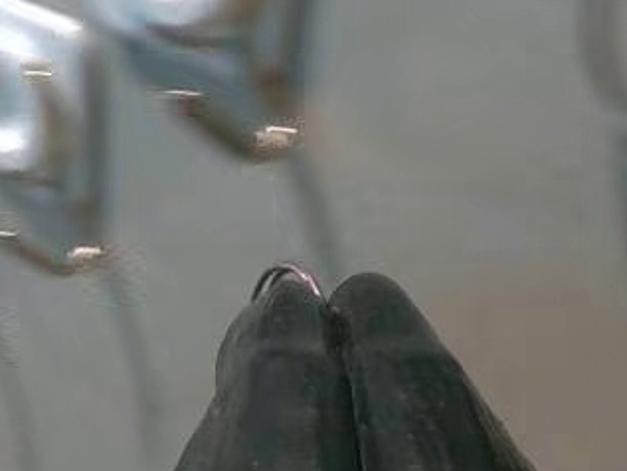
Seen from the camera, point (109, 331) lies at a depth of 19.1 centimetres.
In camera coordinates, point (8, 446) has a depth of 24.4 centimetres.
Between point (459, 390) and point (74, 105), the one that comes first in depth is point (459, 390).
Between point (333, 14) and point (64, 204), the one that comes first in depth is point (333, 14).
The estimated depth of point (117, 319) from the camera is 18.7 centimetres.
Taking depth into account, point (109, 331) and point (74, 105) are 5.7 centimetres apart.
